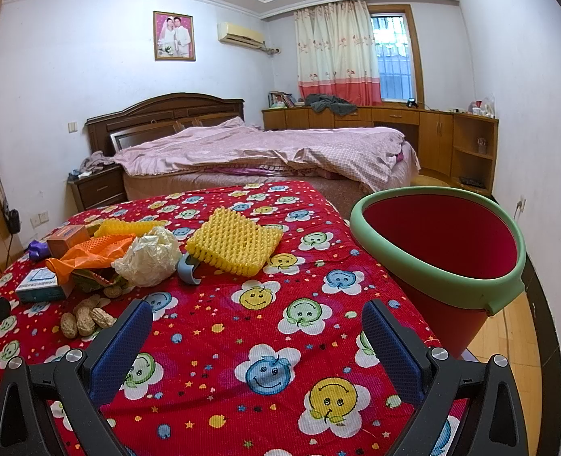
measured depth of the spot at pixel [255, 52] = 124 inches.
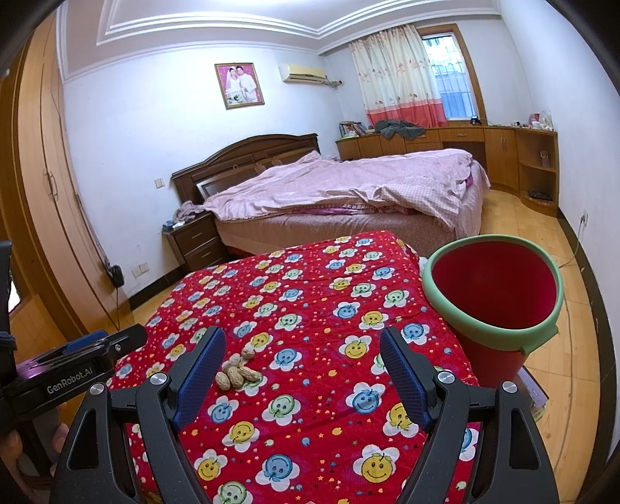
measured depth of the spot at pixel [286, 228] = 53 inches.
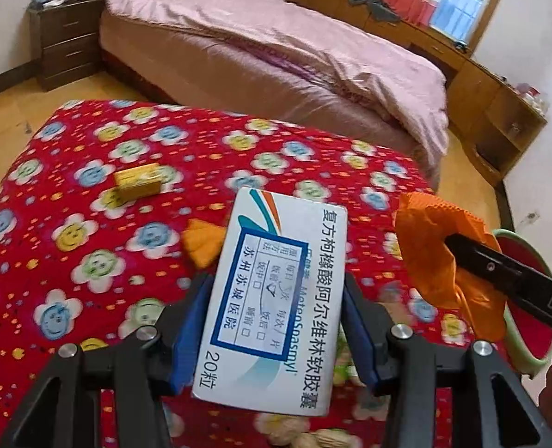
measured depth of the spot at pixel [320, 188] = 13 inches.
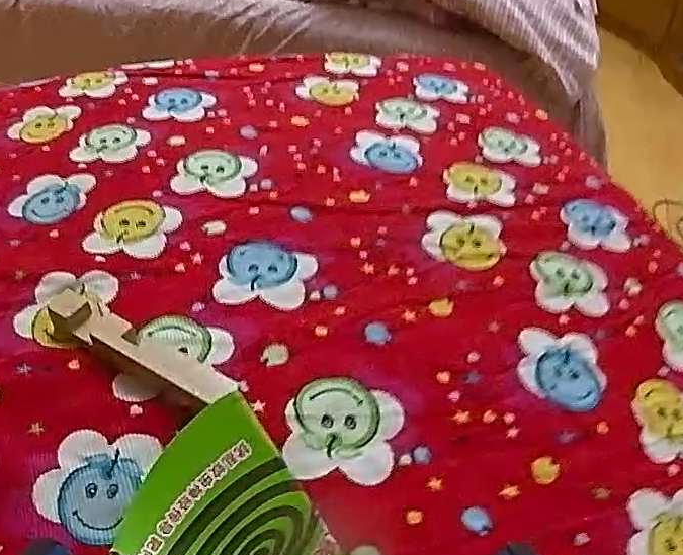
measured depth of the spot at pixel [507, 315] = 9 inches.
